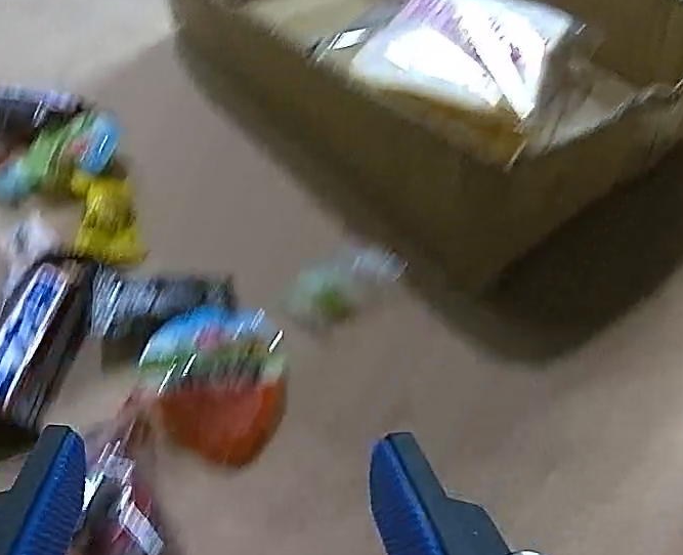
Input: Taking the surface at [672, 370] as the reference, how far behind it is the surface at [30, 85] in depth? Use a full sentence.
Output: Along the optical axis, the surface at [30, 85] is offset behind the surface at [672, 370] by 12.8 cm.
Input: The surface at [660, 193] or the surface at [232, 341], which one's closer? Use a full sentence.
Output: Looking at the surface at [232, 341] and the surface at [660, 193], what sits nearer the lens is the surface at [232, 341].
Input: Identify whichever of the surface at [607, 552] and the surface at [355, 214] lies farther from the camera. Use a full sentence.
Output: Between the surface at [607, 552] and the surface at [355, 214], the object deeper in the scene is the surface at [355, 214].
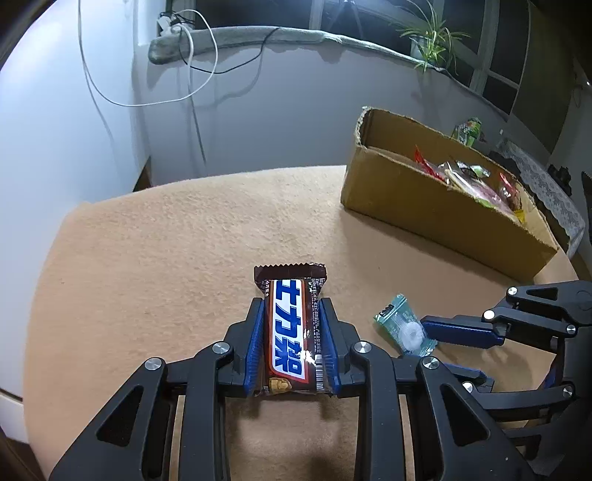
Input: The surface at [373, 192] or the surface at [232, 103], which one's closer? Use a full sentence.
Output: Looking at the surface at [232, 103] and the surface at [373, 192], what sits nearer the lens is the surface at [373, 192].
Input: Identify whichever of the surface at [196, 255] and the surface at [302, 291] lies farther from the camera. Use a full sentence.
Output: Between the surface at [196, 255] and the surface at [302, 291], the object deeper in the scene is the surface at [196, 255].
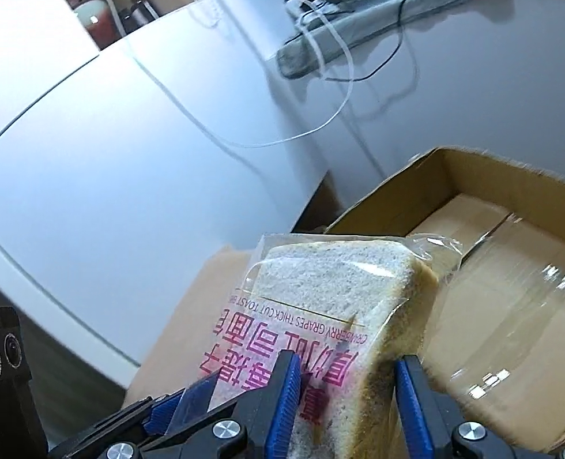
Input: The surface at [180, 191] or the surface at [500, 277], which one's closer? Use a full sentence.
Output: Looking at the surface at [500, 277] and the surface at [180, 191], what sits nearer the lens is the surface at [500, 277].
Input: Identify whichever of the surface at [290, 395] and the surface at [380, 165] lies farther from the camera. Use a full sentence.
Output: Between the surface at [290, 395] and the surface at [380, 165], the object deeper in the scene is the surface at [380, 165].
